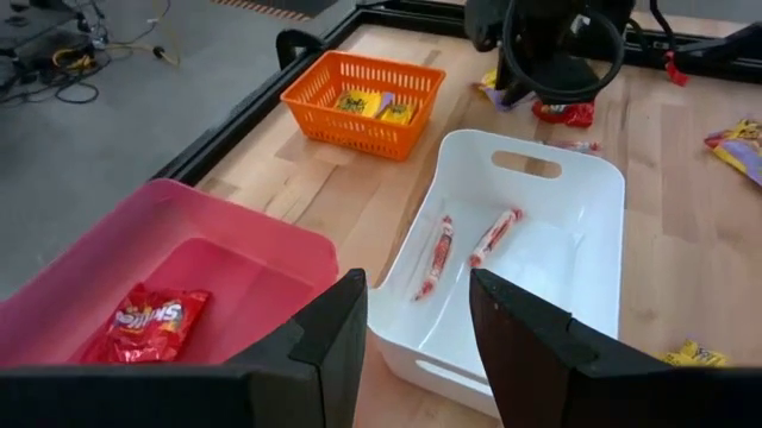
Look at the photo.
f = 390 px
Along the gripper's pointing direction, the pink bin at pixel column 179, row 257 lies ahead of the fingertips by 0.219m.
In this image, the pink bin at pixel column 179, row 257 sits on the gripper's left.
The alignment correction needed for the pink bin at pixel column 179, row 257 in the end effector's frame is 0.198m left and 0.098m down.
